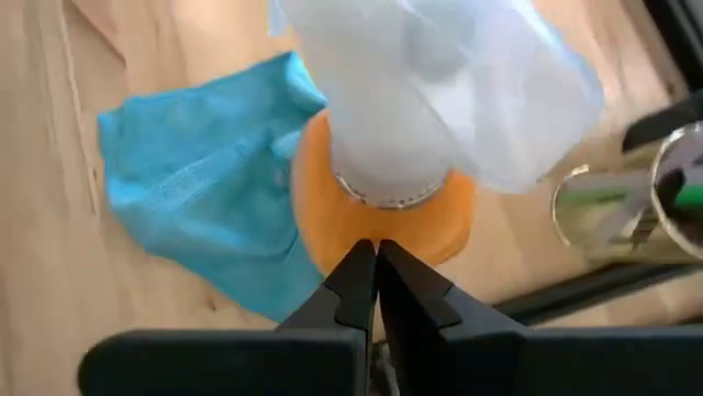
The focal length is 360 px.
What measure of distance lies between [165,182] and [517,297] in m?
0.298

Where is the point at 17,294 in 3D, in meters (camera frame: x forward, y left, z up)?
(0.287, 0.271, -0.079)

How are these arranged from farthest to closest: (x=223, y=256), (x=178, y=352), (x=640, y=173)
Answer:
(x=223, y=256) > (x=640, y=173) > (x=178, y=352)

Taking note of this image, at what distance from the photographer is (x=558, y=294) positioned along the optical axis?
0.273 meters

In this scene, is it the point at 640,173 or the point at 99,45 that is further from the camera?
the point at 99,45

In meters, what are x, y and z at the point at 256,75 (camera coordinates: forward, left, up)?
(0.312, 0.082, 0.107)

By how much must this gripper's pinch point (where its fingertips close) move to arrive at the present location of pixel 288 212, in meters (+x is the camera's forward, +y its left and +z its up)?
(0.173, 0.059, 0.006)

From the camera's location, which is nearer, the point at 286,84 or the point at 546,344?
the point at 546,344

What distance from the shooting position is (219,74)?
0.318 m

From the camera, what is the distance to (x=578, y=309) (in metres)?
0.271

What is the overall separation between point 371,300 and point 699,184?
0.763ft

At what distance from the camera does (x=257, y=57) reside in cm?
32.0

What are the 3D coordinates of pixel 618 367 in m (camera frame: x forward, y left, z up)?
(0.035, -0.027, -0.017)

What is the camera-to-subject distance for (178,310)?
28.4 centimetres

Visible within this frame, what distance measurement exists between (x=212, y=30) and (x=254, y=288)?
23.5 cm

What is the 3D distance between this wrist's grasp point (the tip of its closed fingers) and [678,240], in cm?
18.5

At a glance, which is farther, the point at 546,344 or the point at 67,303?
the point at 67,303

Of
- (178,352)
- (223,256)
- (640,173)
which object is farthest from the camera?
(223,256)

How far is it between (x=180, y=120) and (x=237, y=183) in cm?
7.9

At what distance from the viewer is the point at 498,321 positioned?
6.1 centimetres

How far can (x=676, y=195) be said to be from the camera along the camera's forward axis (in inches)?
7.88

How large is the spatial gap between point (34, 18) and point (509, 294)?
0.489m

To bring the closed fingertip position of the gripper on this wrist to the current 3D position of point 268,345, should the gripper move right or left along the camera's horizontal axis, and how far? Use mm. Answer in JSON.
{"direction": "left", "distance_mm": 18}

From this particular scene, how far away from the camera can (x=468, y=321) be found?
0.060m

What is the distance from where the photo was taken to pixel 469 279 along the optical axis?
0.285 meters

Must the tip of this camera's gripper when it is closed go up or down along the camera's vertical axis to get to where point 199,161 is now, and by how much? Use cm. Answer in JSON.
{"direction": "up", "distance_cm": 4.8}

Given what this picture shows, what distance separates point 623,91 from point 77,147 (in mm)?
481
